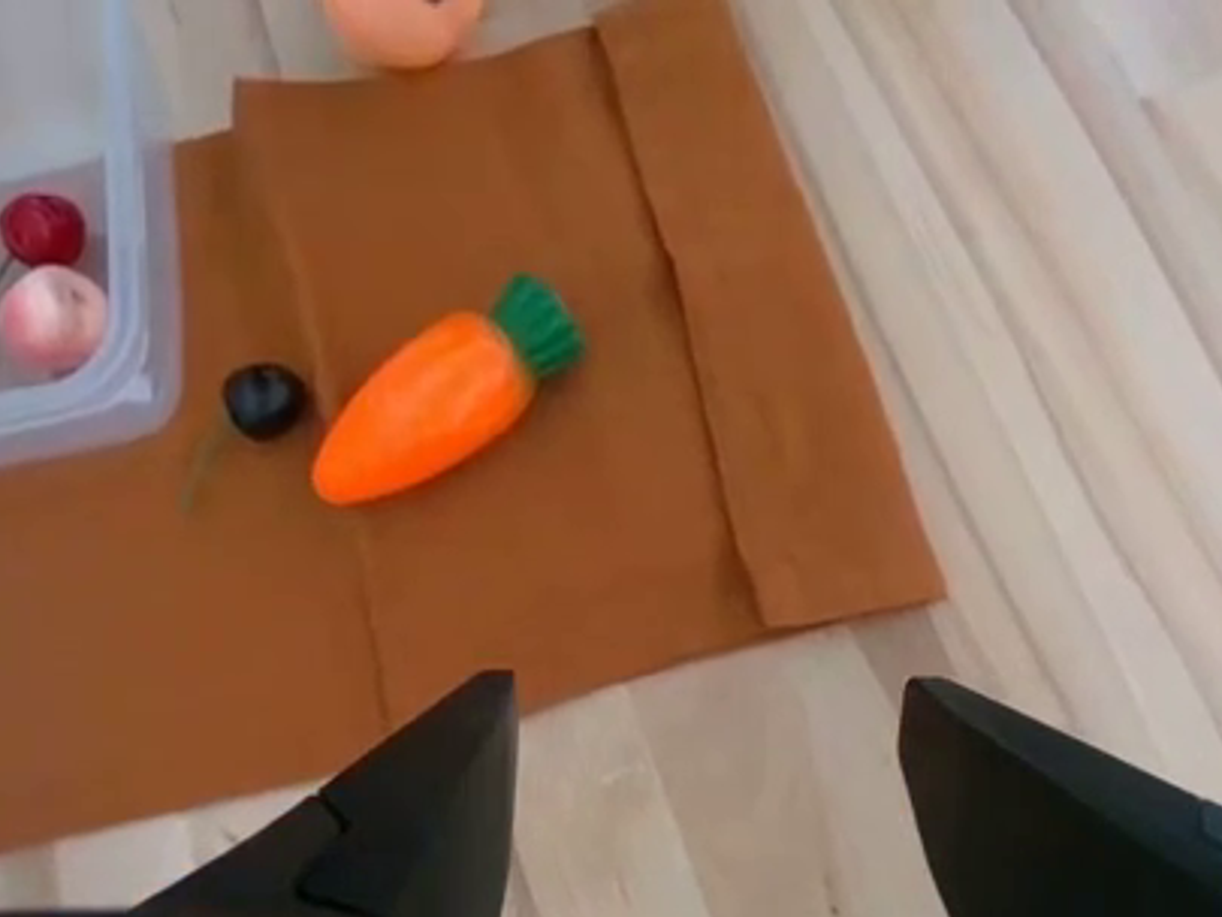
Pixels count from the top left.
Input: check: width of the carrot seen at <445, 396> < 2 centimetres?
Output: No
